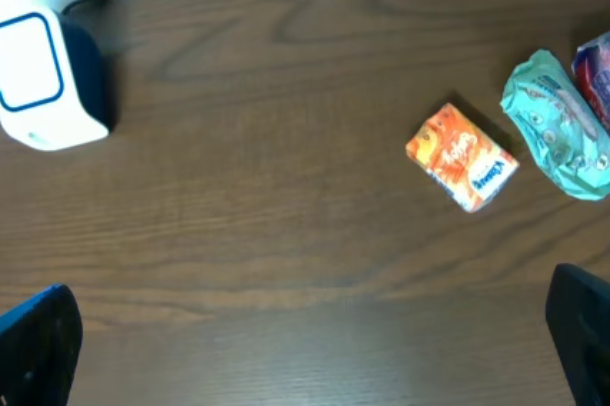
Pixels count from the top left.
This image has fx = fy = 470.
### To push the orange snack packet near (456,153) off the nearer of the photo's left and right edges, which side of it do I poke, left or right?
Left

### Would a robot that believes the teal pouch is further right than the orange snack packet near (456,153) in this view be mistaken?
No

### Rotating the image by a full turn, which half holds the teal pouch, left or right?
Right

